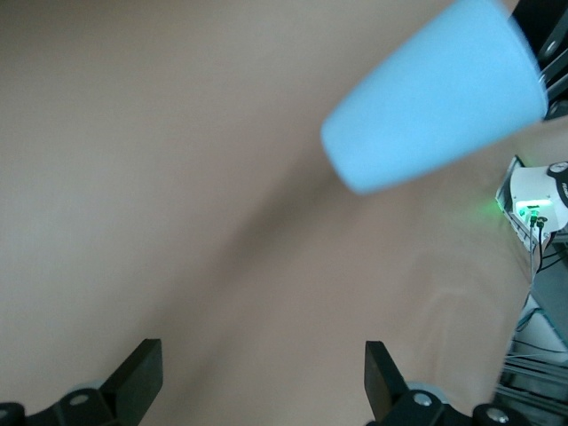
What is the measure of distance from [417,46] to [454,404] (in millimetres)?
761

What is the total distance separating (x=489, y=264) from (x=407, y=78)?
2.494ft

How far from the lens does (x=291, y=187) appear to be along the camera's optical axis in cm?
59.8

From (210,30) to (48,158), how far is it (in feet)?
1.040

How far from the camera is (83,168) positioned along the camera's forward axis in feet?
1.461

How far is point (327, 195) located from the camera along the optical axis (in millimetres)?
635

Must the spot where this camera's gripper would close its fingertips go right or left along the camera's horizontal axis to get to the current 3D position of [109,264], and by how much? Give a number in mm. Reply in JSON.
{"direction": "left", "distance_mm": 221}

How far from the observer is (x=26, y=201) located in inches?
16.18

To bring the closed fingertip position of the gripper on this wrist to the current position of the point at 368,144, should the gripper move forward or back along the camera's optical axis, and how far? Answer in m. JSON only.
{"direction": "forward", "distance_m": 0.125}

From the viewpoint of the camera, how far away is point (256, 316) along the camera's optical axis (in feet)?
1.768

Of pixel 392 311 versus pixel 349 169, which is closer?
pixel 349 169

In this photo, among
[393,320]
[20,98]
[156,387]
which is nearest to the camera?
[156,387]

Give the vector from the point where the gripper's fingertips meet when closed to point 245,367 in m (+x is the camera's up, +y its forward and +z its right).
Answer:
(-0.167, 0.355, -0.052)

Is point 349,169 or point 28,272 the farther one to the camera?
point 28,272

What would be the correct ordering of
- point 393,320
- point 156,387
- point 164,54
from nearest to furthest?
point 156,387 → point 164,54 → point 393,320

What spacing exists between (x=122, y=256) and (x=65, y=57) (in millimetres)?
274

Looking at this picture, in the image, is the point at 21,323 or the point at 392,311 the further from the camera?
the point at 392,311

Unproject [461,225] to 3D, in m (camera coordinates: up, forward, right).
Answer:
(-0.022, 0.820, 0.417)

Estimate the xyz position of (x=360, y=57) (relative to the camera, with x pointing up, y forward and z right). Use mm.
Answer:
(336, 720, 156)

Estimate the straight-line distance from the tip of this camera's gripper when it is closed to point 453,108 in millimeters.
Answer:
212

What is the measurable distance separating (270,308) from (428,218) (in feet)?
1.402

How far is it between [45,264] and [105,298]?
3.14 inches

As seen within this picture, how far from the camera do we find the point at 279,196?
1.915 feet

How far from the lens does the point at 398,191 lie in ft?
2.389

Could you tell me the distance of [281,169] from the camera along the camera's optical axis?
0.593 meters

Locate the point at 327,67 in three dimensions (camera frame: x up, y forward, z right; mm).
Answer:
(292, 671, 79)

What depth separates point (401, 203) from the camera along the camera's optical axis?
28.65 inches
